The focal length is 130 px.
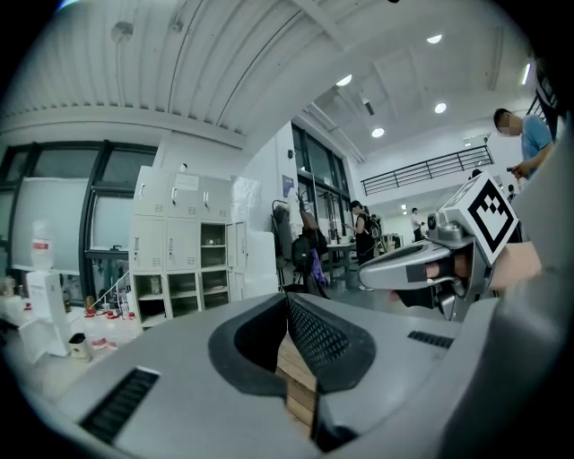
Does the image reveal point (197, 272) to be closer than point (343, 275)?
Yes

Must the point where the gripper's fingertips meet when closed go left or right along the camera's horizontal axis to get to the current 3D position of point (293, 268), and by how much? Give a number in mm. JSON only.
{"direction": "right", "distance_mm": 117}

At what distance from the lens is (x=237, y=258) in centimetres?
121.9

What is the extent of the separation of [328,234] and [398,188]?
4.237m

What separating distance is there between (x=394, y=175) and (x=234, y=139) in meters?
6.575

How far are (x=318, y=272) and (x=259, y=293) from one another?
964mm

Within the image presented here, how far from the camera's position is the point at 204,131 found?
62.16 inches

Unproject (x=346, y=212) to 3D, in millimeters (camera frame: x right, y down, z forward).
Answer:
(2341, -599, 5057)

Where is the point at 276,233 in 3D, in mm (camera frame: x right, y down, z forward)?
(-151, 80, 2002)

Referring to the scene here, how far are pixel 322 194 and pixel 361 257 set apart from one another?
259.5 cm

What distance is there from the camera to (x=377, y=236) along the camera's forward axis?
1966 millimetres

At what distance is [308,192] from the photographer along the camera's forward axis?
370.9cm

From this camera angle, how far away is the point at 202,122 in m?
1.534

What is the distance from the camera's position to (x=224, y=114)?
5.016 ft

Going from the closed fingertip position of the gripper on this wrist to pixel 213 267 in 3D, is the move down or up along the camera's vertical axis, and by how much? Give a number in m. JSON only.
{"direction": "down", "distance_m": 0.324}

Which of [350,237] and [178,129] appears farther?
[350,237]

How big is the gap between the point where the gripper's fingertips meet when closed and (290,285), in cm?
235.5

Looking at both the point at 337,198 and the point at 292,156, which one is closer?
the point at 292,156

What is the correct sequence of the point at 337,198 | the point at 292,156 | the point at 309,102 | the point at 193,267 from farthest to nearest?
1. the point at 337,198
2. the point at 292,156
3. the point at 309,102
4. the point at 193,267

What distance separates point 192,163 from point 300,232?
5.894 ft

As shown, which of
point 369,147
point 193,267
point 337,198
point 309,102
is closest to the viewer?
point 193,267

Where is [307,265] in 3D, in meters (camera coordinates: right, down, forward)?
(0.278, 0.518, 1.815)

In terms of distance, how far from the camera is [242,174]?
2.043 m

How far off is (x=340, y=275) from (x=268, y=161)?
2.635m

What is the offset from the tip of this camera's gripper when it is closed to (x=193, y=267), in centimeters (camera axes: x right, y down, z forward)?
(-84.6, 30.1, 94.5)

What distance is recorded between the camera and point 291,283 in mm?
2299

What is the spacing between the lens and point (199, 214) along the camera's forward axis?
45.48 inches
